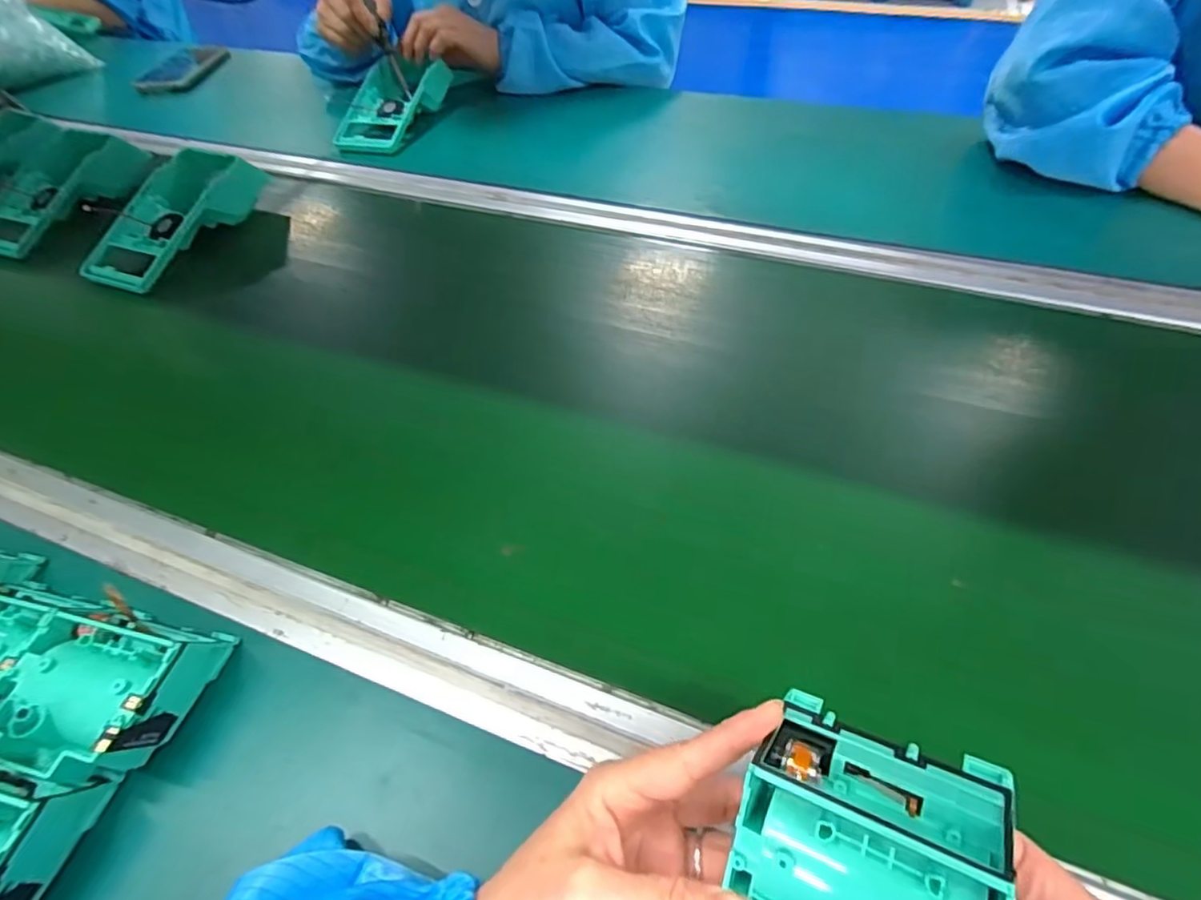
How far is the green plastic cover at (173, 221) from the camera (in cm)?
59.4
